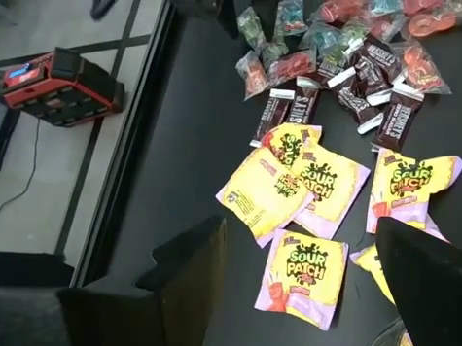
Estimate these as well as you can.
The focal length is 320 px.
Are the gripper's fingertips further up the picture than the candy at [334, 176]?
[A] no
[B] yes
A
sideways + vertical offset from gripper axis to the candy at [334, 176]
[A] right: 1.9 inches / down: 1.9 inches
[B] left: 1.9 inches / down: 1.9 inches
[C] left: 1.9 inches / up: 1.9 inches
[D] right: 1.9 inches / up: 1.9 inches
A
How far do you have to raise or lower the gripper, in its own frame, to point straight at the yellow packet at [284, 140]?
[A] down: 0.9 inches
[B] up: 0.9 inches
A
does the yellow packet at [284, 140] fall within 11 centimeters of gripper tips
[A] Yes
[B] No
B
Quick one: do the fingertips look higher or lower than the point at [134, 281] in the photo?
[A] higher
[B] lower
A
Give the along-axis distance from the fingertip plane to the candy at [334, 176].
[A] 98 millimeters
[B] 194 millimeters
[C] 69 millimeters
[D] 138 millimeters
B
